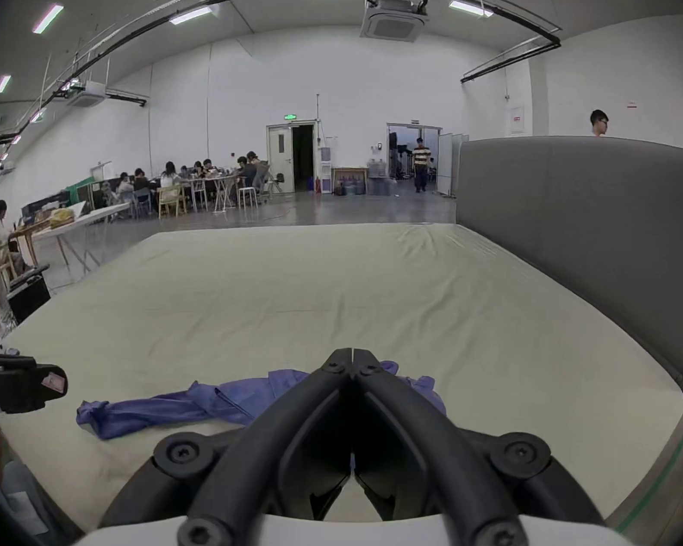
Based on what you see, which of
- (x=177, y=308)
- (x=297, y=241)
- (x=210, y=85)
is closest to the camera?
(x=177, y=308)

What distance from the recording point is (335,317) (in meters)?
0.563

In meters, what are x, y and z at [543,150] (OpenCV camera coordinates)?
(0.723, -0.425, 0.600)

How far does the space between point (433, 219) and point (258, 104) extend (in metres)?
5.980

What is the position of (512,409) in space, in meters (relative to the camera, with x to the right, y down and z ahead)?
(0.270, 0.228, 0.294)

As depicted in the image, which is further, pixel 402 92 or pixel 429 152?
pixel 429 152

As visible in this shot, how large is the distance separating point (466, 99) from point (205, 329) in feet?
28.550

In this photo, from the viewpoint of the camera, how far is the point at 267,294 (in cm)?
66.2

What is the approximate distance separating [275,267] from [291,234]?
41.8 cm

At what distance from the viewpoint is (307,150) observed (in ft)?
22.138

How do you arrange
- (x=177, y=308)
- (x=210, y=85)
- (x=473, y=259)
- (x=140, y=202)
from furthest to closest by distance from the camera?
1. (x=210, y=85)
2. (x=140, y=202)
3. (x=473, y=259)
4. (x=177, y=308)

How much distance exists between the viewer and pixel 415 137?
22.078ft

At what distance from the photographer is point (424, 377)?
0.384 meters

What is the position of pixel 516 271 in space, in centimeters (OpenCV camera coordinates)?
(62.1, 0.8, 72.9)

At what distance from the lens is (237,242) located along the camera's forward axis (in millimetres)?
1105

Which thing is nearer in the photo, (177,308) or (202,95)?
(177,308)

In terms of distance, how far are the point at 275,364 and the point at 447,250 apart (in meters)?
0.805

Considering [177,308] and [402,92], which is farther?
[402,92]

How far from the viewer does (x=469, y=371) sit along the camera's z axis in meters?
0.386

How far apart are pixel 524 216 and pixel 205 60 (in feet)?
29.910

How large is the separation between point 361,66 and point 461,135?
11.577 feet

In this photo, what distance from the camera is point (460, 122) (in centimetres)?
607.1

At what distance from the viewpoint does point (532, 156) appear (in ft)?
2.169
